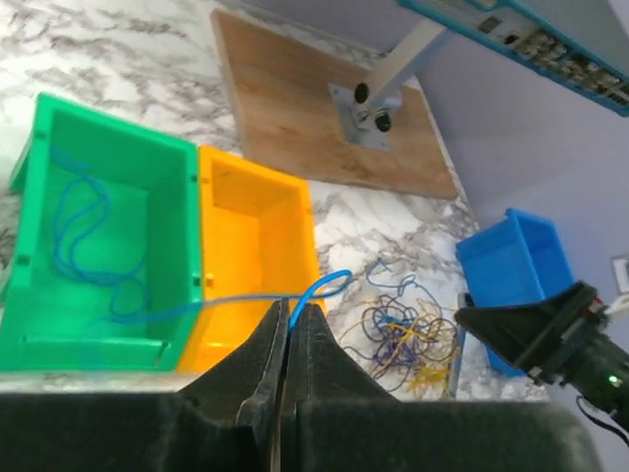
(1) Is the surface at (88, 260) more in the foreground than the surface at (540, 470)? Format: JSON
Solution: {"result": false}
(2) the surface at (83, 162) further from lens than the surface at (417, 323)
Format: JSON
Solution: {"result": false}
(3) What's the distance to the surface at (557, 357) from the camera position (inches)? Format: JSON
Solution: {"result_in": 16.5}
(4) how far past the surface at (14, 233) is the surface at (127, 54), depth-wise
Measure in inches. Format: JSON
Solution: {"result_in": 5.5}
